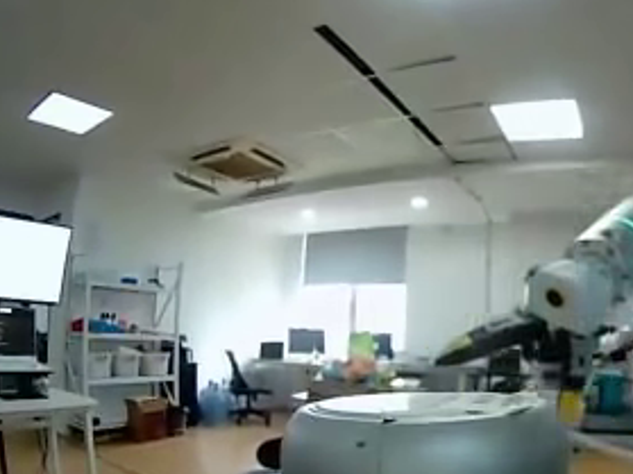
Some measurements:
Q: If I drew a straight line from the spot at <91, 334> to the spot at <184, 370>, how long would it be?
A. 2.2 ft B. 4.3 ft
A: B
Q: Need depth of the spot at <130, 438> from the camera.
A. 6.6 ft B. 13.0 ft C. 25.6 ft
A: B
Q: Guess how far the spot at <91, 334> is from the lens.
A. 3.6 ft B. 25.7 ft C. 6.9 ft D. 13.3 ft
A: D
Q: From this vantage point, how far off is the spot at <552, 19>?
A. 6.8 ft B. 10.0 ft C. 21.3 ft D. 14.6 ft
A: A
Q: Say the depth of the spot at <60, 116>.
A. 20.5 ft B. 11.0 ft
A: B
